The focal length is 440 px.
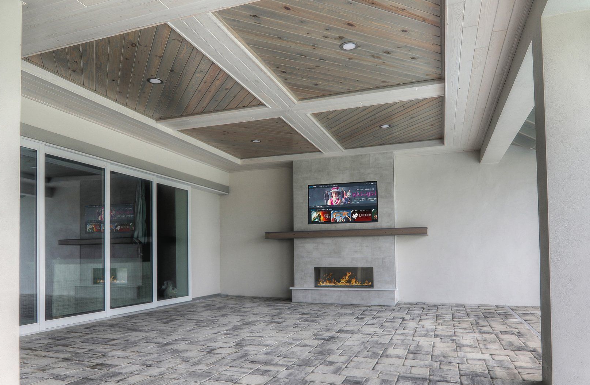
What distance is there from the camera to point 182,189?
8778 millimetres

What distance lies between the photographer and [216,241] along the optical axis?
400 inches

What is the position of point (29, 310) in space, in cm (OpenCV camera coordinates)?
(-326, 145, 527)

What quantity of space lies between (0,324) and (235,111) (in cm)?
393

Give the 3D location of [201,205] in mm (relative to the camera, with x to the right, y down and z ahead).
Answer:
(-2054, 278, 9630)

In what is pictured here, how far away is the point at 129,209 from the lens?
720 centimetres

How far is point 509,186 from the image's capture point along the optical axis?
8.41 m

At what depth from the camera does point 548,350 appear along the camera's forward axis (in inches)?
128

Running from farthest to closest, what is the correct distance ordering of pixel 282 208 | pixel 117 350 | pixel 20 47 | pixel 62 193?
pixel 282 208
pixel 62 193
pixel 117 350
pixel 20 47

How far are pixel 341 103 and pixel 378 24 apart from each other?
1984mm

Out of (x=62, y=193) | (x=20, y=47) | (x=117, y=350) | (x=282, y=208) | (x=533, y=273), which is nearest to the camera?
(x=20, y=47)

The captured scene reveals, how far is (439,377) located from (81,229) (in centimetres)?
497

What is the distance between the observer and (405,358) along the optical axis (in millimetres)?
4241

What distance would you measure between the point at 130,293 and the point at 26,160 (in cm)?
285

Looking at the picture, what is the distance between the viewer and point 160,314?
7.11m

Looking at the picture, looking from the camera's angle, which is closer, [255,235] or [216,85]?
[216,85]

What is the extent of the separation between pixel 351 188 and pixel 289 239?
1880 mm

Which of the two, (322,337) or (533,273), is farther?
(533,273)

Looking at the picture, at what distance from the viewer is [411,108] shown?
20.4ft

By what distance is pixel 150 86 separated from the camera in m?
5.21

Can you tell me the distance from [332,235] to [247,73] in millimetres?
4648

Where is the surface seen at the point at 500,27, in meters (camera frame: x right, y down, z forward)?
(1.77, -1.42, 3.88)

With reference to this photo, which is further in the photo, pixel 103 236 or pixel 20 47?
pixel 103 236
